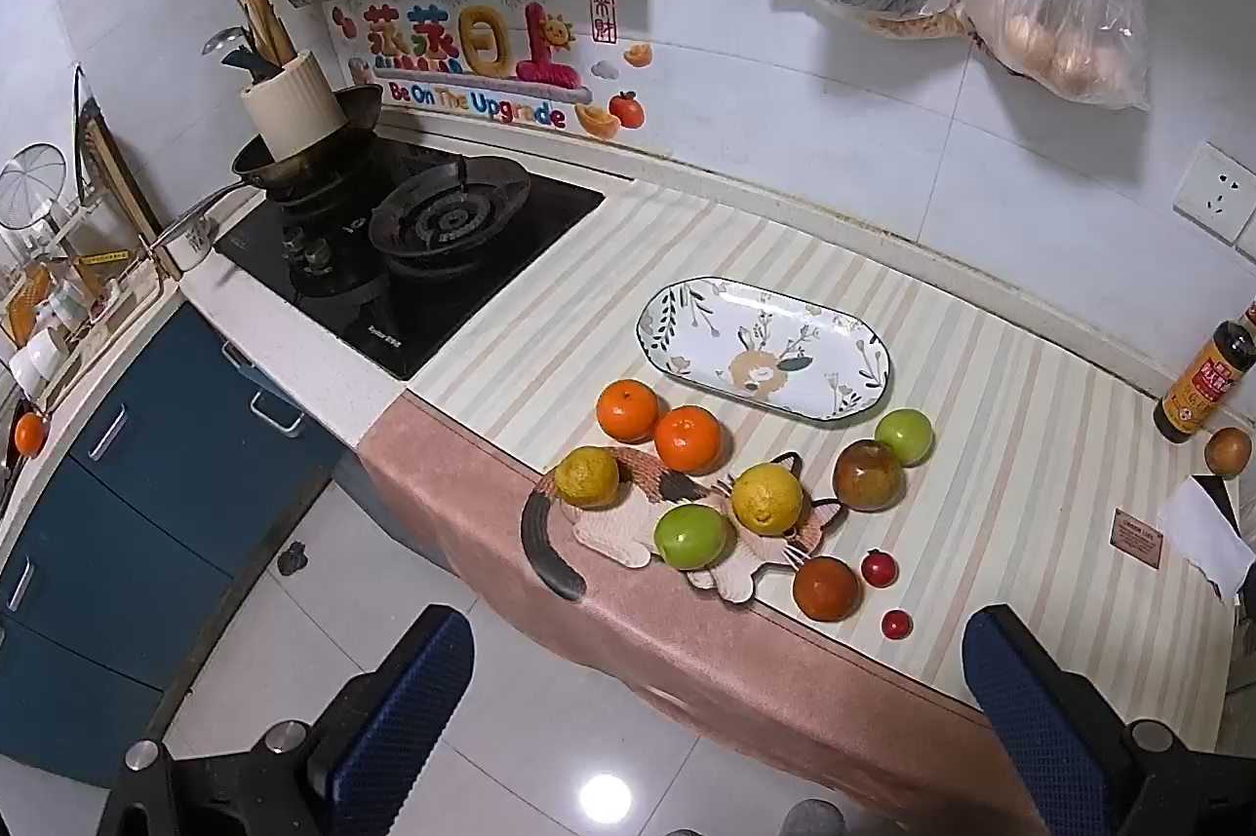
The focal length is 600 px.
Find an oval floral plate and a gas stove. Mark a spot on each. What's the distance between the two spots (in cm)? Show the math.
Oval floral plate: at (772, 350), depth ≈ 65.5 cm
Gas stove: at (458, 227), depth ≈ 76.0 cm
Difference in the image plane ≈ 47.2 cm
Depth difference = 76.0 - 65.5 = 10.5 cm
Total distance = √(difference in the image plane² + depth difference²) = √(47.2² + 10.5²) = 48.4 cm
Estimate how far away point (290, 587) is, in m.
1.24
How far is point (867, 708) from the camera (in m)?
0.45
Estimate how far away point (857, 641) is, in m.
0.49
